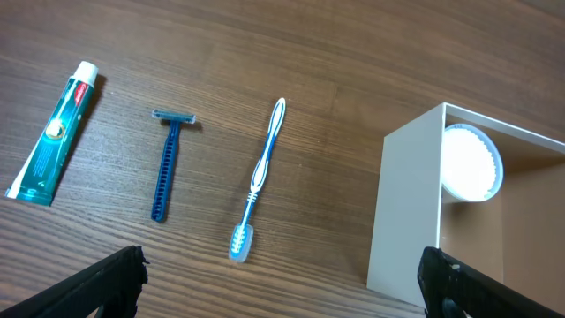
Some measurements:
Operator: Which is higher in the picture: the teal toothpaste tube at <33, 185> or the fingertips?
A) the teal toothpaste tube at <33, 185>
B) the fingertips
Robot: A
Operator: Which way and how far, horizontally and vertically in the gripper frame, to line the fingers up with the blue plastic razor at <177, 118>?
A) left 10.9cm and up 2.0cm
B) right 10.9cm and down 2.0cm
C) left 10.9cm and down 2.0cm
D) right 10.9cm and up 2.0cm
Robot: C
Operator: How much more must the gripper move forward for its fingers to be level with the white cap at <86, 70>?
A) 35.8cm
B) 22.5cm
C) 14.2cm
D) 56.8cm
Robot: B
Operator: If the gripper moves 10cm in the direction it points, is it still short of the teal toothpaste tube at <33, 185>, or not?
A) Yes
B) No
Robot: A
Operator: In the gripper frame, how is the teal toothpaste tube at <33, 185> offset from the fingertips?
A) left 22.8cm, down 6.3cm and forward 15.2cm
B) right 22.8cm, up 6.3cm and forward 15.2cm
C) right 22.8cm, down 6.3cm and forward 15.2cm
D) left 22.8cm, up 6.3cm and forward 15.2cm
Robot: A
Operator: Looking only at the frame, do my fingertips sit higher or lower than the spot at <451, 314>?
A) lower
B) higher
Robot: B
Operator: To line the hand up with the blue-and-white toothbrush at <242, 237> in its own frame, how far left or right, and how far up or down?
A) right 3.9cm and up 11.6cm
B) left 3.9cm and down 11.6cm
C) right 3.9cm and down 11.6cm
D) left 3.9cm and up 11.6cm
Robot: B
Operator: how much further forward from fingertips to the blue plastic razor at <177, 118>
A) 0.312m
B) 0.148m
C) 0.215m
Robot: C
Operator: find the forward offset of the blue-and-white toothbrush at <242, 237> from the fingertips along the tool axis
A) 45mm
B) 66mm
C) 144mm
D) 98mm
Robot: C
